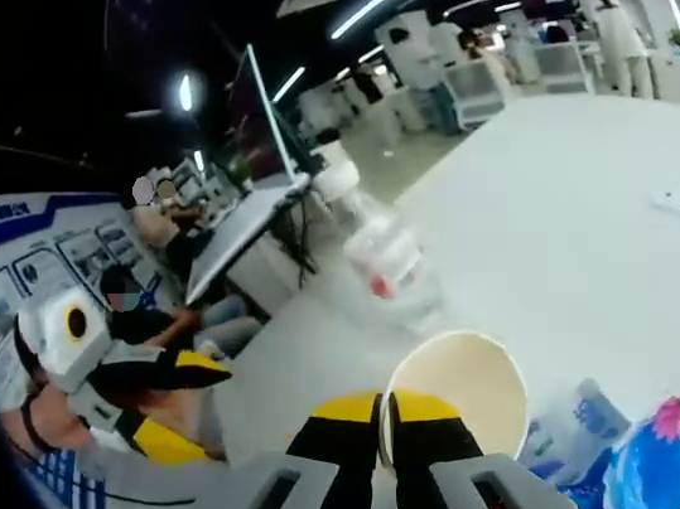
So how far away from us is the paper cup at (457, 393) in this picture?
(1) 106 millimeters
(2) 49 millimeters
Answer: 1
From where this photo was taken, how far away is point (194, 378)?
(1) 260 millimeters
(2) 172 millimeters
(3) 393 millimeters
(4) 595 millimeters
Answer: 2
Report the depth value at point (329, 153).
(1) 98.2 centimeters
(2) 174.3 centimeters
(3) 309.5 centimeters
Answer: 2
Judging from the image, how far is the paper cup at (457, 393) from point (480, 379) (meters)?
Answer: 0.013 meters
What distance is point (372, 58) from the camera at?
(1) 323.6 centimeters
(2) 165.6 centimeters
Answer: 1
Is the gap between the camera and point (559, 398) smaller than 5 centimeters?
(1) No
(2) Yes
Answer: 1
